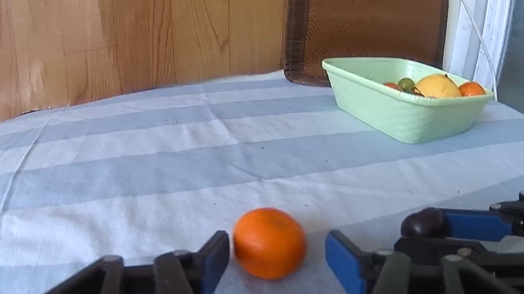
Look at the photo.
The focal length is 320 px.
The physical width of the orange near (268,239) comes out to 3.3 cm.
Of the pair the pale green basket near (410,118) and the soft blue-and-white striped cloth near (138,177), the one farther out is the pale green basket.
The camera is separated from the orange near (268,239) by 13.8 cm.
